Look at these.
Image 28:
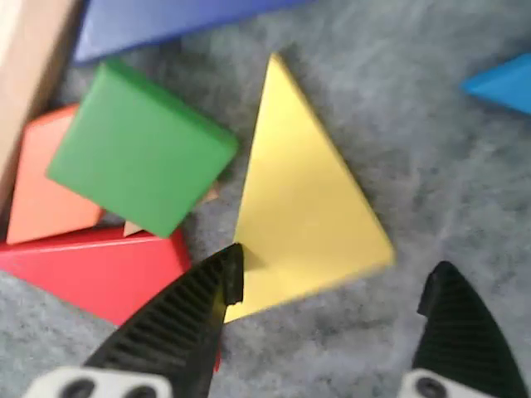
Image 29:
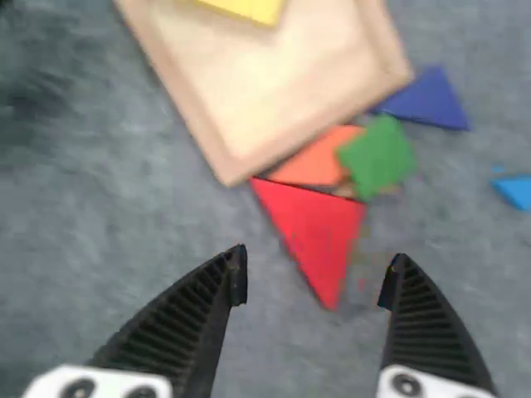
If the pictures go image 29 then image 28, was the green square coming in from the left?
no

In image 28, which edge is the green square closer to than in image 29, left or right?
left

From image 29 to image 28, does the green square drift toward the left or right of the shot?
left

